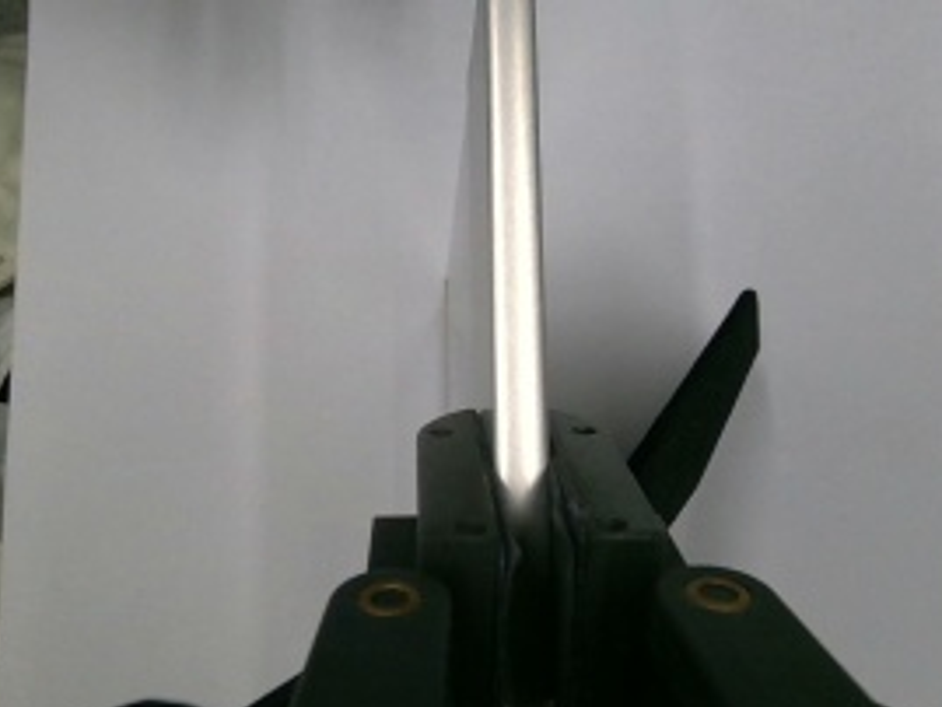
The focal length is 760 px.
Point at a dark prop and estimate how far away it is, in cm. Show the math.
Pixel: (702, 407)
Edge pixels: (678, 385), (727, 418)
Span in pixels = sqrt((727 - 678)**2 + (418 - 385)**2) = 59 px
Physical span ~ 1.8 cm
Distance from the camera = focal length * physical span / span in pixels = 760 * 1.8 / 59 = 23.2 cm
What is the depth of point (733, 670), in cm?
6.0
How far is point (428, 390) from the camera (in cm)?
24.4
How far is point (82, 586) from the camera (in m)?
0.249
